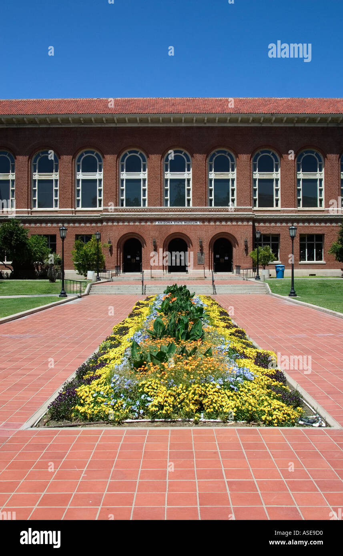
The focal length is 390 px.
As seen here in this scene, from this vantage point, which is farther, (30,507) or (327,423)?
(327,423)

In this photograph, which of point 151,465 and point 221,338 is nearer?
point 151,465

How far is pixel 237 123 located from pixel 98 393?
33.6 metres

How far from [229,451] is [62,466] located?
1.76m

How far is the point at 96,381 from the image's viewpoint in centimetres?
590

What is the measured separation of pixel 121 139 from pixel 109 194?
5.02m

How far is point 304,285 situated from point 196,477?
22.5m

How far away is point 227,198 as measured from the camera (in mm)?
35500

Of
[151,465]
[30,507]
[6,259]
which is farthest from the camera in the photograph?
[6,259]

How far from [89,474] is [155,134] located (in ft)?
113

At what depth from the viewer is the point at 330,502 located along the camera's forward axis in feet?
10.9

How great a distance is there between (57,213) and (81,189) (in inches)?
123

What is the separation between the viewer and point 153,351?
20.7 ft

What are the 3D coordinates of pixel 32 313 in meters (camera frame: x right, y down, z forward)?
(-5.24, 1.33, 14.68)

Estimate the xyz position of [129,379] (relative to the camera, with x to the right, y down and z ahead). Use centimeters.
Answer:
(-63, 152, 583)

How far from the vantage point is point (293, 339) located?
981 centimetres

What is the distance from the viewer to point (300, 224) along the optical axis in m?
35.8

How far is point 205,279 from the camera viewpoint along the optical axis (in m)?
31.1

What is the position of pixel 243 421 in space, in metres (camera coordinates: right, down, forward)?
(0.94, 1.85, 5.04)

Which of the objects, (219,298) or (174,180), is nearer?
(219,298)

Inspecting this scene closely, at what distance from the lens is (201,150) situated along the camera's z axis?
34.8 metres

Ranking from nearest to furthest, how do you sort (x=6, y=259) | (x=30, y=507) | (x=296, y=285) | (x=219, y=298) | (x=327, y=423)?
(x=30, y=507), (x=327, y=423), (x=219, y=298), (x=296, y=285), (x=6, y=259)

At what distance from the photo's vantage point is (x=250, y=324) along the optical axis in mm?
12164
